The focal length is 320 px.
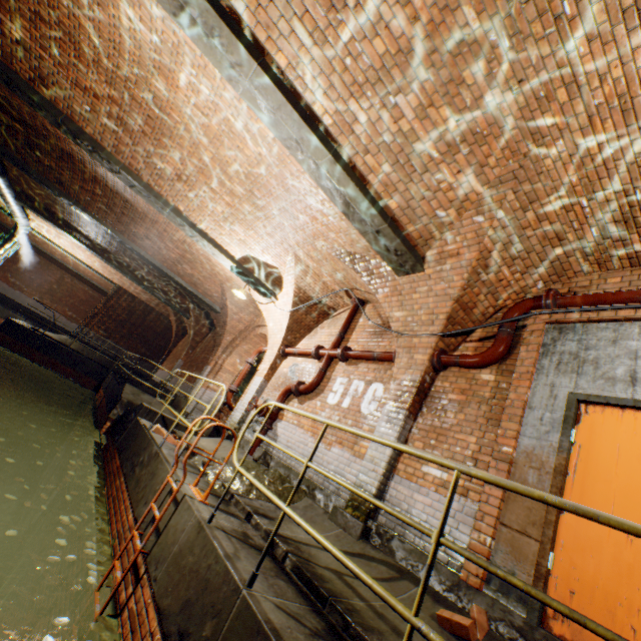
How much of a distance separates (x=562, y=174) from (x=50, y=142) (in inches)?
464

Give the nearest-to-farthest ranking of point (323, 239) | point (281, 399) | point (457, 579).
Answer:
point (457, 579)
point (323, 239)
point (281, 399)

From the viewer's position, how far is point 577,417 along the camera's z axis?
3445 mm

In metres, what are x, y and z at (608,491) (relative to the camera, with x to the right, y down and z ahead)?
(2.64, 1.57, 2.94)

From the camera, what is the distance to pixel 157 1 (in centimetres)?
355

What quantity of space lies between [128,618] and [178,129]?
699 cm

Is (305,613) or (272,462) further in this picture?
(272,462)

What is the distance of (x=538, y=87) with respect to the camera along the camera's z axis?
3020mm

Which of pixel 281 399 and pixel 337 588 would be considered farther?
pixel 281 399

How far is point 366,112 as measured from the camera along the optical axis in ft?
12.4

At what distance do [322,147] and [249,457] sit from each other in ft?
20.1

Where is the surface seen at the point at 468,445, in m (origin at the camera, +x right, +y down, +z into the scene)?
(1.90, 1.61, 4.13)

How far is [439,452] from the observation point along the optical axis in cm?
434

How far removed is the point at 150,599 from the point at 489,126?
19.2 feet

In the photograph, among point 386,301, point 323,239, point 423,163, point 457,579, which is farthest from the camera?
point 323,239

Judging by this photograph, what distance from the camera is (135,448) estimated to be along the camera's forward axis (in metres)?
6.01

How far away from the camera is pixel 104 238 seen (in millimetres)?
13992

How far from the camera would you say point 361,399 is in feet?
19.7

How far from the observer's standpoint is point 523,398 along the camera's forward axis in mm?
3846

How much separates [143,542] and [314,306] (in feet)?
20.5

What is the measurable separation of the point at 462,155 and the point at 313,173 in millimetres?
1938

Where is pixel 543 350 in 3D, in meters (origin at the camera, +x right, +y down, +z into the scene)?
(2.86, 0.38, 4.11)

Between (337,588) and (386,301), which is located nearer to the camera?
(337,588)
